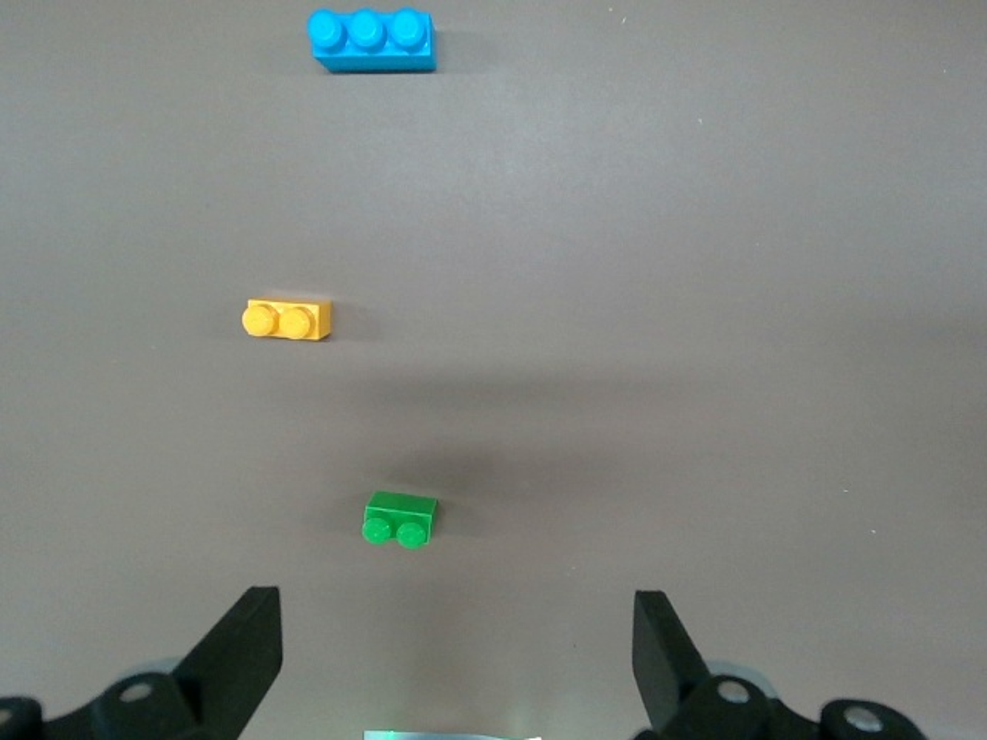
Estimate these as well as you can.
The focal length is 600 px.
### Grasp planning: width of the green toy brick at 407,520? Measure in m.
Something like 0.041 metres.

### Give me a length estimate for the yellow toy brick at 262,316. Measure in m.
Maybe 0.072 metres.

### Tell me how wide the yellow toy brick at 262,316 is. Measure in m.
0.032 metres or so.

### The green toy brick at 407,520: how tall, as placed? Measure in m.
I'd say 0.051 metres.

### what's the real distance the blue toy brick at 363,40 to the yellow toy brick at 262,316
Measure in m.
Roughly 0.233 metres in a straight line.

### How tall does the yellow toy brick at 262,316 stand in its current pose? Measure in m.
It's 0.043 metres tall.

